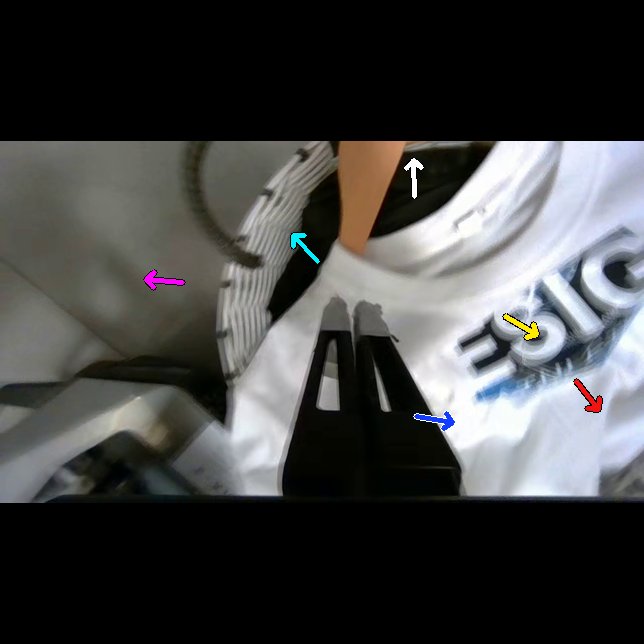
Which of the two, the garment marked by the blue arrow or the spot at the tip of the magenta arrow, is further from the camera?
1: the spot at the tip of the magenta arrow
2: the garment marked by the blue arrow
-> 1
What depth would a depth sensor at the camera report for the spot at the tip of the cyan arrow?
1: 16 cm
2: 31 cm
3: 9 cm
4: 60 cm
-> 2
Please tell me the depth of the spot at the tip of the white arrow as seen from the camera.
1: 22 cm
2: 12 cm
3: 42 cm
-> 1
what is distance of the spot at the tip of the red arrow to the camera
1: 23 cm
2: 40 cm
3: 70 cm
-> 1
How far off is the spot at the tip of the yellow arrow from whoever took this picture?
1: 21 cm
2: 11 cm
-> 1
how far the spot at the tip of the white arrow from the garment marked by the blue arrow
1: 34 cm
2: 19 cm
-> 2
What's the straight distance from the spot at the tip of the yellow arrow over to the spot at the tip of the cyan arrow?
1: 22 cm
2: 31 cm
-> 1
